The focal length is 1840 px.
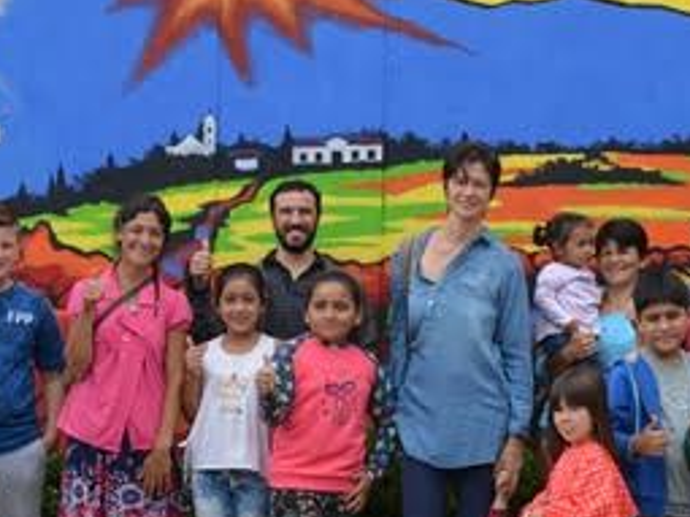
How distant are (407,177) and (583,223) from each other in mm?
1202

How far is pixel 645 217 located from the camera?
25.6 ft

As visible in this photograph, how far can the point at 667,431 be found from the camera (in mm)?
6206

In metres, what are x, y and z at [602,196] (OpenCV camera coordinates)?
(1.10, -0.27, 7.87)

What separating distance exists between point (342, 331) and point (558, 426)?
92cm

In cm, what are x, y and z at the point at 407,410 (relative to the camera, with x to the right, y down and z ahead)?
(22, 54, 650)

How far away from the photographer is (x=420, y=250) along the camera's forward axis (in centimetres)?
664

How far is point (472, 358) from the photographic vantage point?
21.0 ft

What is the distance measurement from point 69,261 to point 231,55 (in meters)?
1.17

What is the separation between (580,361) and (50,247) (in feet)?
9.36

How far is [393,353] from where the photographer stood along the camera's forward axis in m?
6.61

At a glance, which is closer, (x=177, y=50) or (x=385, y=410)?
(x=385, y=410)

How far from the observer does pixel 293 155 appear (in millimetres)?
8111

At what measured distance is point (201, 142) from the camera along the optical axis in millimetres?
8197

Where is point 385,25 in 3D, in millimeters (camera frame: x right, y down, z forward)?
(178, -1016, 8067)

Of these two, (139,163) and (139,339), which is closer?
(139,339)

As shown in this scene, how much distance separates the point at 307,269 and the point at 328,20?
1540 millimetres

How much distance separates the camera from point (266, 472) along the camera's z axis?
21.8ft

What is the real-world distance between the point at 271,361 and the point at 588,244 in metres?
1.33

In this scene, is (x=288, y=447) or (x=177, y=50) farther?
(x=177, y=50)

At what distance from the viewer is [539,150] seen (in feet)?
26.1
